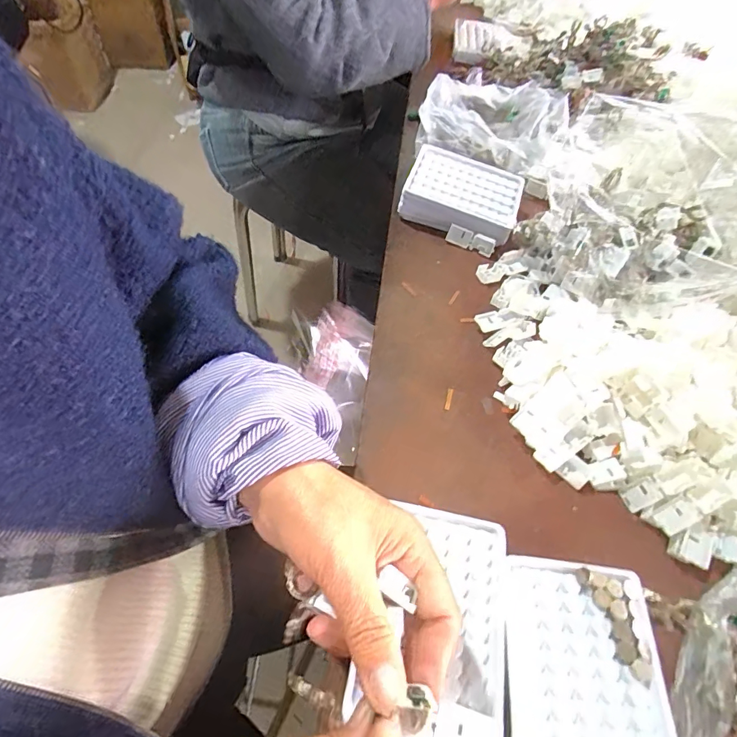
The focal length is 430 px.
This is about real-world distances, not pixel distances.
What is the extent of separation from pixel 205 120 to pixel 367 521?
2.755ft

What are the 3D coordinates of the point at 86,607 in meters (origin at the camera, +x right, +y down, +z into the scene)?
(-0.156, 0.132, 0.239)

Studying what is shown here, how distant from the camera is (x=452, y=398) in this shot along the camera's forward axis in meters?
0.39

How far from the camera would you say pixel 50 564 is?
0.702ft

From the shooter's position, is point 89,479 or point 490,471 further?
point 490,471

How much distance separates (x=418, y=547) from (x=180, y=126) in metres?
2.44

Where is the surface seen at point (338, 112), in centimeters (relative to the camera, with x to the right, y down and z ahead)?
(-5.7, -48.5, 81.9)

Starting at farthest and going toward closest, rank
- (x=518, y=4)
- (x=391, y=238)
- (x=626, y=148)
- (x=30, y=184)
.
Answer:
(x=518, y=4), (x=626, y=148), (x=391, y=238), (x=30, y=184)

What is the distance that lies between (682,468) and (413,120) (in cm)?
57.4

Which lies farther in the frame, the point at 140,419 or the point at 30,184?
the point at 140,419

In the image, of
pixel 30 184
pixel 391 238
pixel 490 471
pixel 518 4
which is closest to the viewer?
pixel 30 184

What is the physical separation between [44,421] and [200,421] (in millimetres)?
78

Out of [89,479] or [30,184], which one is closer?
[30,184]

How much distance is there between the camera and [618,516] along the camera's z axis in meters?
0.35

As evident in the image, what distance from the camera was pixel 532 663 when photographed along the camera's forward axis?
269 mm

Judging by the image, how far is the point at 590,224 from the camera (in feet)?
1.46

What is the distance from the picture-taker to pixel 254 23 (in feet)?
1.93

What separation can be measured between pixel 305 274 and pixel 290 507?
136.6 cm

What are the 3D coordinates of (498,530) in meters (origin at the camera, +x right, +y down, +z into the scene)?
(0.096, 0.120, 0.320)

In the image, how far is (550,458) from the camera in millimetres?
355

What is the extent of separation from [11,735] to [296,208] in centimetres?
80.8

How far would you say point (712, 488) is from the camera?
0.32 metres

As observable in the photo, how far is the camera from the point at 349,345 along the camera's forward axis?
0.91 m
